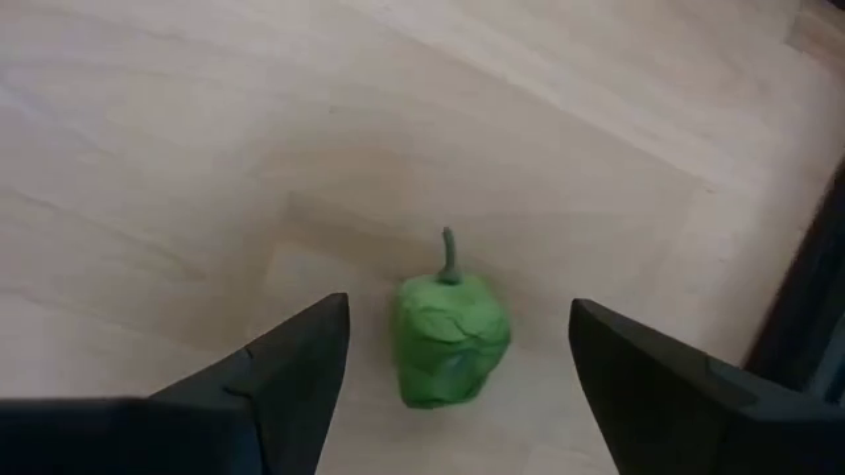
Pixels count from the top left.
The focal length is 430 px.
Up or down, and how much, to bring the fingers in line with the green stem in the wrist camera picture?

8 millimetres up.

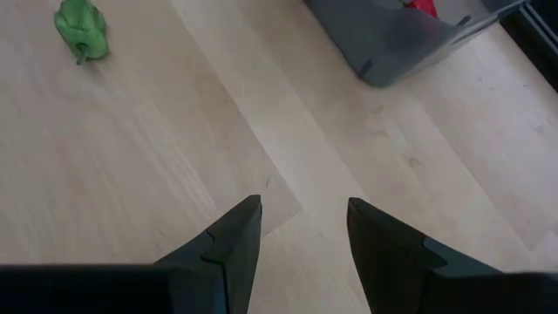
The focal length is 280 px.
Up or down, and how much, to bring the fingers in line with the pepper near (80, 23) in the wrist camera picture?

73 millimetres up.

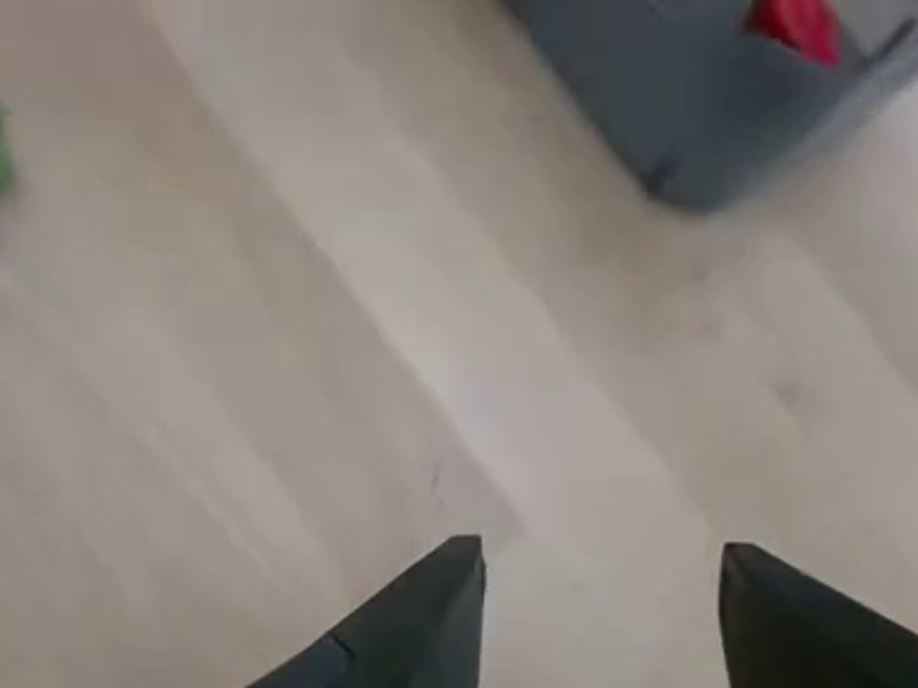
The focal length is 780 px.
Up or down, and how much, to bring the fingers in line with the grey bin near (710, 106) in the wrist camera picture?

65 millimetres up.

